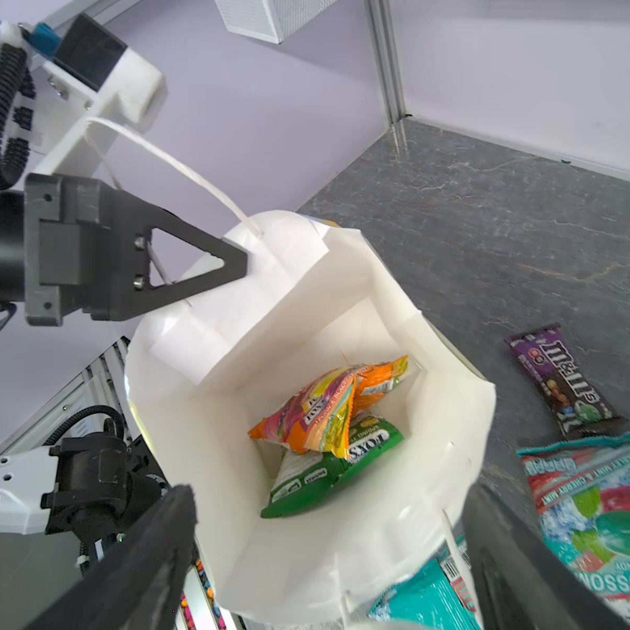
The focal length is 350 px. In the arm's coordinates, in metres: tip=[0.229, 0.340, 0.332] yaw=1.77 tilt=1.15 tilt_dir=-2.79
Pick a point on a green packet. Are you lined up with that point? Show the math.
Green packet: pixel (313, 473)
Where the gripper would land if it went straight down: (407, 558)
Gap right in the image ≈ -0.087 m
Gap up in the image ≈ 0.068 m
Image right, in the arm's axes = (cos(yaw), sin(yaw)) = (cos(1.77), sin(1.77)) = (-0.198, 0.980)
Image up, in the arm's axes = (-sin(yaw), cos(yaw)) = (-0.980, -0.198)
Move = gap right × image right + gap up × image up = -0.087 × (-0.198, 0.980) + 0.068 × (-0.980, -0.198) = (-0.049, -0.099) m
Target = tip + move = (0.229, 0.340) + (-0.049, -0.099) = (0.180, 0.241) m
Length of the move = √((-0.049)² + (-0.099)²) = 0.110 m
Lined up (within 0.02 m)? 0.110 ≥ 0.02, so no
